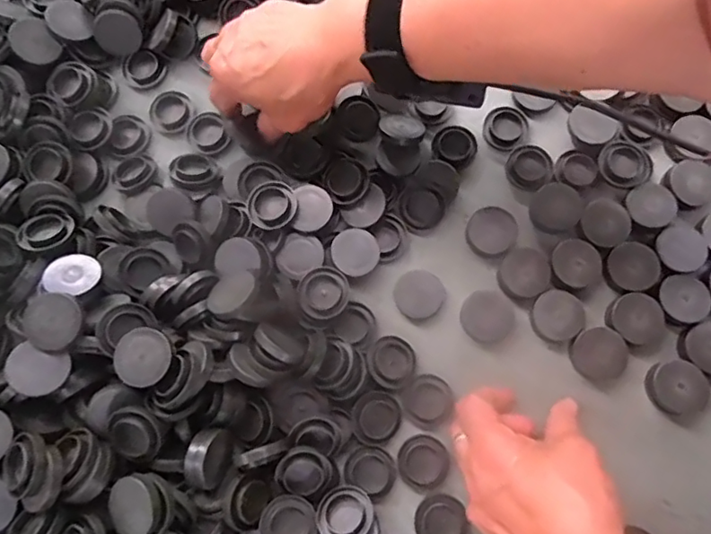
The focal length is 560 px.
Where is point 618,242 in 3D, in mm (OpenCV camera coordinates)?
(178, -16, 374)

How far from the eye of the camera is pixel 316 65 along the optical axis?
309 millimetres

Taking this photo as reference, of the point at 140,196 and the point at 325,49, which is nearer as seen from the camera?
the point at 325,49

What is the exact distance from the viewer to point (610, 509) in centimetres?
28.9

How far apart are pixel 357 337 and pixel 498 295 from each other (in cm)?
9.9

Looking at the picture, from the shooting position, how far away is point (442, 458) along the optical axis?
0.36 metres

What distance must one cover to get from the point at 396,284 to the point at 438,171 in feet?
0.28

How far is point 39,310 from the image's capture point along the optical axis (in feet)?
1.09

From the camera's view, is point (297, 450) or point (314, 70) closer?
point (314, 70)

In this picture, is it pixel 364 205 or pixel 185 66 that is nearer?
pixel 364 205

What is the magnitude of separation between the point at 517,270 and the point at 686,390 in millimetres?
126

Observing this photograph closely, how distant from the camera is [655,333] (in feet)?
1.20

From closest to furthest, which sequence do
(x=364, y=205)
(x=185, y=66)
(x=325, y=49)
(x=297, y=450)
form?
(x=325, y=49), (x=297, y=450), (x=364, y=205), (x=185, y=66)

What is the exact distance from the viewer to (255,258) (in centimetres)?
36.4

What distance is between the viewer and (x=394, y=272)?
0.39 meters

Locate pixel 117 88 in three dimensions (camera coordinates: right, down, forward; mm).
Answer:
(-182, -137, 431)

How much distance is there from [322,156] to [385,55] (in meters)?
0.12

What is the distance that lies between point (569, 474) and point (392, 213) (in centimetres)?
19.7

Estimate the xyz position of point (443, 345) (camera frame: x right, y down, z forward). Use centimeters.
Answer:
(5.9, 5.2, 37.9)

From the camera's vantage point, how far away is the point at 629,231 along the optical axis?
37.6 cm

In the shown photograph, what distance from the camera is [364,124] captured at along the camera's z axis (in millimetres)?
402

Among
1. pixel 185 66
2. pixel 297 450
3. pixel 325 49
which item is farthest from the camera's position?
pixel 185 66

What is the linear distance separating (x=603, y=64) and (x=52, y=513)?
1.196 ft
